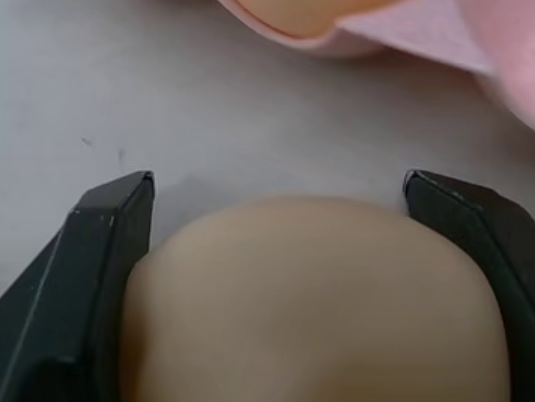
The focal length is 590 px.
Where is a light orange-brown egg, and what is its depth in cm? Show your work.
Location: (311, 339)
Endpoints: (121, 351), (505, 345)
Apparent size = sqrt((505 - 121)^2 + (351 - 345)^2) = 384 px
Physical size ≈ 4.4 cm
Distance from the camera = focal length * physical size / apparent size = 590 * 4.4 / 384 = 6.8 cm
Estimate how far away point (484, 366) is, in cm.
6.6
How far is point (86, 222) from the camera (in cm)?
8.2
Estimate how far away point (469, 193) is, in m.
0.090
